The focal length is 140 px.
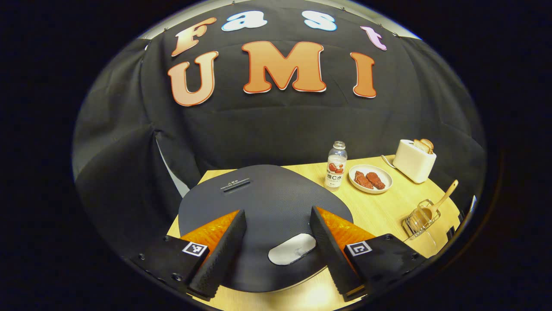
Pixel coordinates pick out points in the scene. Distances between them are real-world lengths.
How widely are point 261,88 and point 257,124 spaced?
0.174m

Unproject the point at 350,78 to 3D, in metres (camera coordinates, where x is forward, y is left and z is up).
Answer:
(0.471, -0.341, 0.400)

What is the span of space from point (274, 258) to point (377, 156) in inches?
34.21

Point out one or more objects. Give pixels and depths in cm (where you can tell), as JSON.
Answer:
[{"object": "wooden spoon", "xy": [444, 197]}, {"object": "white toaster", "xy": [415, 160]}, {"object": "wire chopstick holder", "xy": [421, 218]}, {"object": "pale oval button", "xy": [293, 249], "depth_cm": 10.5}, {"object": "wooden table", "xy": [379, 207], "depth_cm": 31.1}, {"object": "small bottle", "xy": [335, 166], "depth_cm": 38.7}]

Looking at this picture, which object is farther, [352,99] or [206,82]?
[352,99]

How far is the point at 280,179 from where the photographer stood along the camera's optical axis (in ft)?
0.723

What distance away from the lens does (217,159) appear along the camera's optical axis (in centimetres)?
68.0

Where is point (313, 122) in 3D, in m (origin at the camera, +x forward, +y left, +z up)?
(0.577, -0.166, 0.166)

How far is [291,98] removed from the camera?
1.708 feet

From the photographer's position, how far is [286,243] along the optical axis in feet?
0.373

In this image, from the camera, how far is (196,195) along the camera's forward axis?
0.608 feet

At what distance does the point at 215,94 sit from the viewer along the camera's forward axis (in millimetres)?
501

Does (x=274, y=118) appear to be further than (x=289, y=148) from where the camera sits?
No

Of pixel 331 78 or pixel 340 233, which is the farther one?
pixel 331 78

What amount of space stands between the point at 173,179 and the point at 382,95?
1.396m

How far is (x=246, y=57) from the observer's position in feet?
1.382

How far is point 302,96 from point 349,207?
1.639ft

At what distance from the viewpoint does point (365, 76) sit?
18.06 inches
